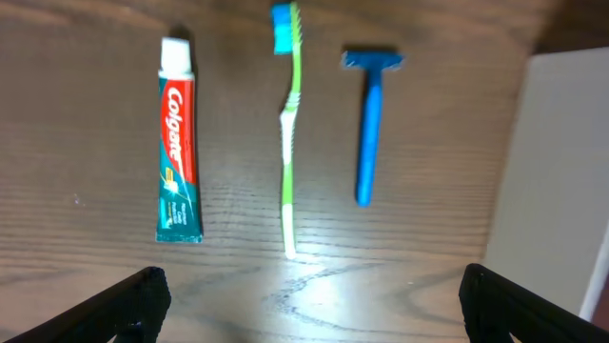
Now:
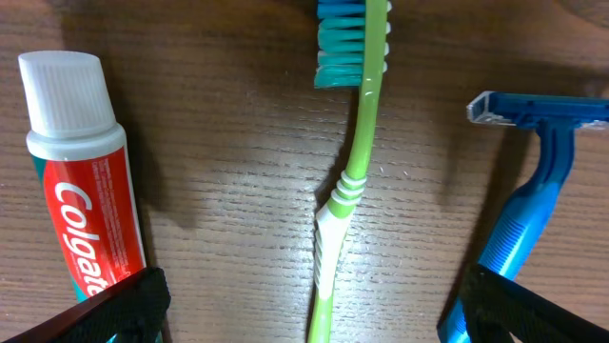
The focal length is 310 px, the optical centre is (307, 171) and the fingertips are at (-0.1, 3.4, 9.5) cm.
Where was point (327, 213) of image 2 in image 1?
[284, 111]
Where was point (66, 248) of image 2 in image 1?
[165, 125]
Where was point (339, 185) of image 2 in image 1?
[289, 98]
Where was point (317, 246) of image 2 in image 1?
[279, 130]
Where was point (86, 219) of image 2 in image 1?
[178, 109]
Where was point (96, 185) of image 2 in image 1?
[184, 92]
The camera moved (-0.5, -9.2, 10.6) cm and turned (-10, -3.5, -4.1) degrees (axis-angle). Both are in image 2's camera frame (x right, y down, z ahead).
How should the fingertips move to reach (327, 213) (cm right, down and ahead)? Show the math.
In image 1: (284, 111)
Lens distortion: small
Without the rotation = (284, 111) rotated by (10, 3.5, 4.1) degrees = (309, 52)
Disparity in y = 52 − 213 = -161 px
Pixels from centre = 52 − 171 = -119 px
Depth = (focal length × move down − pixels from centre × move ahead) ÷ disparity = (310 × (-9.2) − (-119) × 10.6) ÷ (-161) = (-2852 − (-1261.4)) ÷ (-161) = -1590.6 ÷ (-161) = 9.9 cm
Right of the camera = (x − centre x) × depth ÷ focal length = (327 − 307) × 9.9 ÷ 310 = 0.6 cm
Down from the camera = (y − centre y) × depth ÷ focal length = (213 − 171) × 9.9 ÷ 310 = 1.3 cm
Offset = (right, down, depth) − fingertips = (0.6, 1.3, 9.9) − (-0.1, 3.4, 9.5) = (0.7, -2.1, 0.4) cm
Is that point where the fingertips would close? maybe
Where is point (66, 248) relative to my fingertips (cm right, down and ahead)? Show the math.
In image 1: (165, 125)
Lens distortion: small
Without the rotation = (165, 125) rotated by (10, 3.5, 4.1) degrees = (187, 60)
Disparity in y = 60 − 248 = -188 px
Pixels from centre = 60 − 171 = -111 px
Depth = (focal length × move down − pixels from centre × move ahead) ÷ disparity = (310 × (-9.2) − (-111) × 10.6) ÷ (-188) = (-2852 − (-1176.6)) ÷ (-188) = -1675.4 ÷ (-188) = 8.9 cm
Right of the camera = (x − centre x) × depth ÷ focal length = (66 − 307) × 8.9 ÷ 310 = -6.9 cm
Down from the camera = (y − centre y) × depth ÷ focal length = (248 − 171) × 8.9 ÷ 310 = 2.2 cm
Offset = (right, down, depth) − fingertips = (-6.9, 2.2, 8.9) − (-0.1, 3.4, 9.5) = (-6.8, -1.2, -0.6) cm
Is that point where the fingertips would close? no
